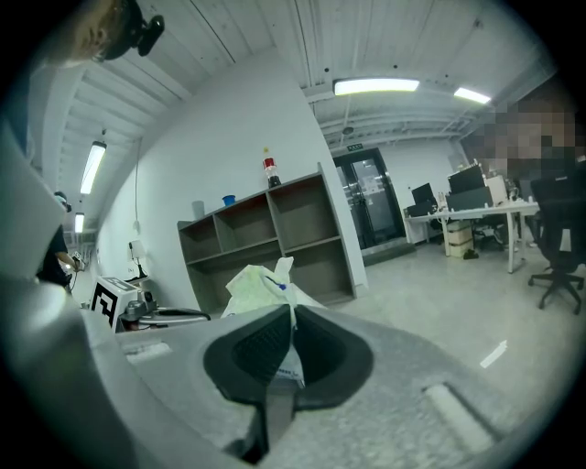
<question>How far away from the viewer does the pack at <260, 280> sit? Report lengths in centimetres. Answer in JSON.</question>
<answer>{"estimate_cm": 11.9}</answer>
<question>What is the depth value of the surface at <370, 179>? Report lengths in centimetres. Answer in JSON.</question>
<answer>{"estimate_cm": 301.8}</answer>
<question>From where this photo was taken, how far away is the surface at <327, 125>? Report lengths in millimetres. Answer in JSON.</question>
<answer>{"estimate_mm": 1982}</answer>
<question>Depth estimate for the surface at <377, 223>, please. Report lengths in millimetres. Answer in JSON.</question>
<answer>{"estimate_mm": 3041}</answer>
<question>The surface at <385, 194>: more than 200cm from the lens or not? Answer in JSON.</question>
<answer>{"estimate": true}</answer>
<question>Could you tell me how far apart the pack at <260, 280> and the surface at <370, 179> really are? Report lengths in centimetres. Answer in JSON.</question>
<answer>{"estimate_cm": 375.7}</answer>
